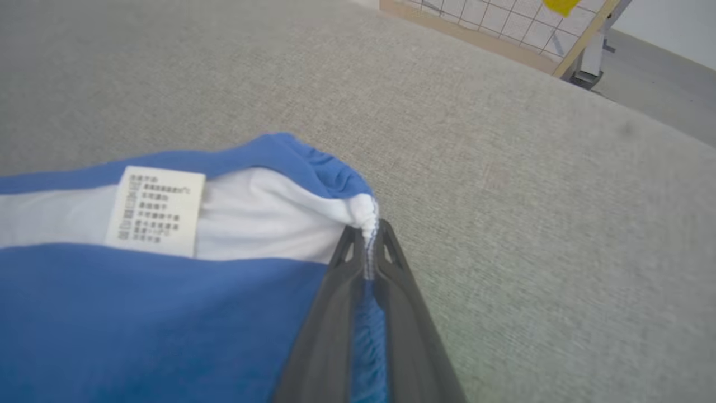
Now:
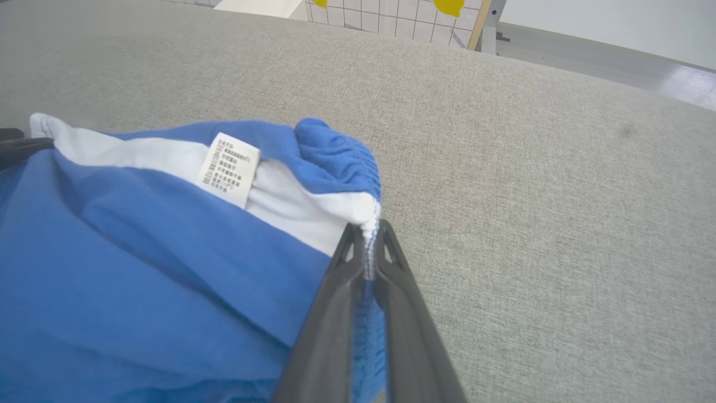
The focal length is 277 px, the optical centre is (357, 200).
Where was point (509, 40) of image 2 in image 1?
[613, 51]
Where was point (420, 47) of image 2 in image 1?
[553, 95]
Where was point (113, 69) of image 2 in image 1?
[118, 62]
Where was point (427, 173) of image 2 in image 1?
[553, 363]
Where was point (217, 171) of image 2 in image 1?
moved
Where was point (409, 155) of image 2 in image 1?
[527, 321]
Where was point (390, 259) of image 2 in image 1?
on the gripper
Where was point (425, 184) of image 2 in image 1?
[546, 388]
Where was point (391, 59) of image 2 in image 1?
[509, 112]
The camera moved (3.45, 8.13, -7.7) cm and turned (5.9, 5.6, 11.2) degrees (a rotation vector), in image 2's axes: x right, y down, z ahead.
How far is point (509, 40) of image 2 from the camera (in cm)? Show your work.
Match in image 1: (613, 51)
Lens distortion: too large to triangulate
Depth ≈ 82.5 cm
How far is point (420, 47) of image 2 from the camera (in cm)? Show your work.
Match in image 1: (553, 95)
Lens distortion: small
With the camera's turn undone = (553, 95) rotated by (-5.9, -5.6, -11.2) degrees = (490, 101)
Shift in x = 490 − 420 = 70 px
Pixels from centre = 490 − 357 = 133 px
Depth = (focal length × move right − pixels from centre × move ahead) / shift = (277 × 3.45 − 133 × (-7.7)) / 70 = (955.65 − (-1024.1)) / 70 = 1979.75 / 70 = 28.3 cm
